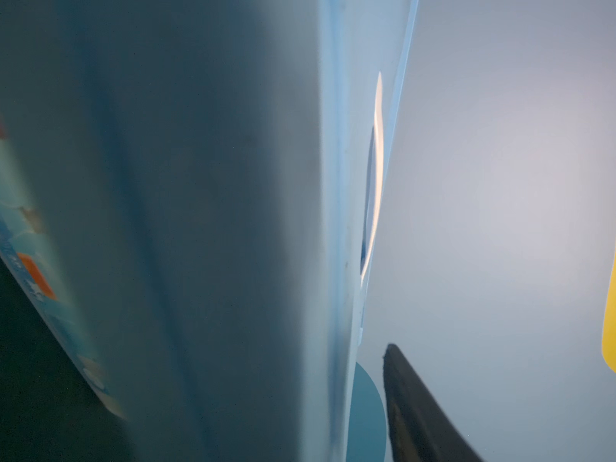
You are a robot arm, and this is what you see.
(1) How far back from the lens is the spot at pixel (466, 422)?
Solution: Looks like 461 mm.
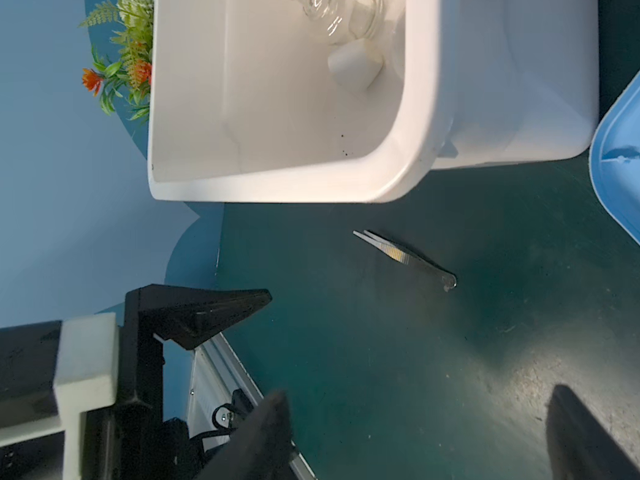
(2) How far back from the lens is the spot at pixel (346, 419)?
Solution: Looks like 451 mm.
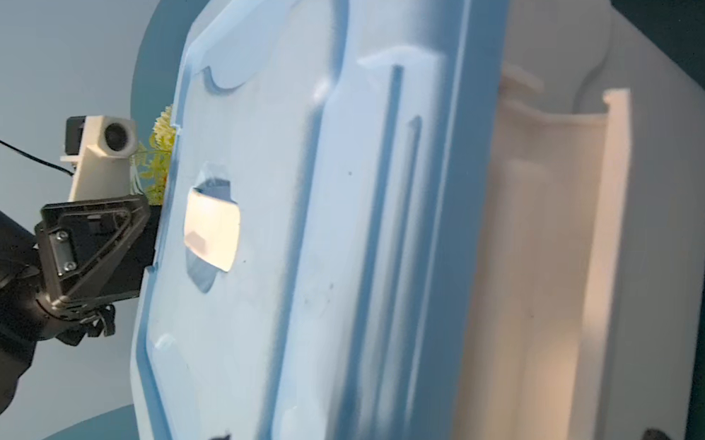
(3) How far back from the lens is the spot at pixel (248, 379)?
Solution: Looks like 154 mm.
